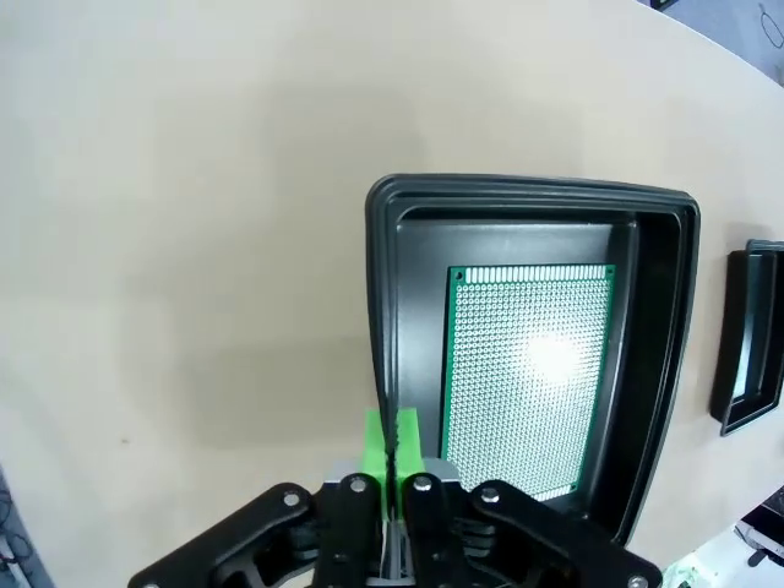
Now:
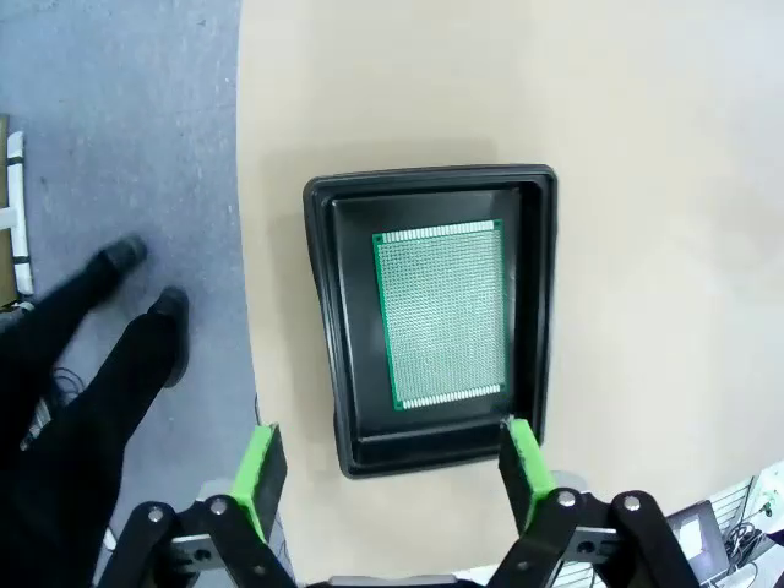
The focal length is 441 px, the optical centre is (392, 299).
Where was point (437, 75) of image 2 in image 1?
[103, 218]
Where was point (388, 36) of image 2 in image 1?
[60, 180]
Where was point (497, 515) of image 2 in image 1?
out of view
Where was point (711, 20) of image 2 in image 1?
[511, 70]
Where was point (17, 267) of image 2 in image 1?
out of view
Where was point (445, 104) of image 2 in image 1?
[111, 250]
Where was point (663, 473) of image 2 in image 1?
out of view
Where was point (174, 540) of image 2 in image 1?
on the gripper
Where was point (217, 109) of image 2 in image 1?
hidden
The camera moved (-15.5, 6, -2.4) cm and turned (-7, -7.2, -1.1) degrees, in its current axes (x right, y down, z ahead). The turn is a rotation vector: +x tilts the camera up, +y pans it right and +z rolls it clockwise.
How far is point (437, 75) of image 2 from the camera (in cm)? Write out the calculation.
Same point in image 1: (103, 218)
Lens distortion: too large to triangulate
Depth ≈ 23.4 cm
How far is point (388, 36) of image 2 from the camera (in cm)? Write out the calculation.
Same point in image 1: (60, 180)
Lens distortion: too large to triangulate
Depth ≈ 22.4 cm
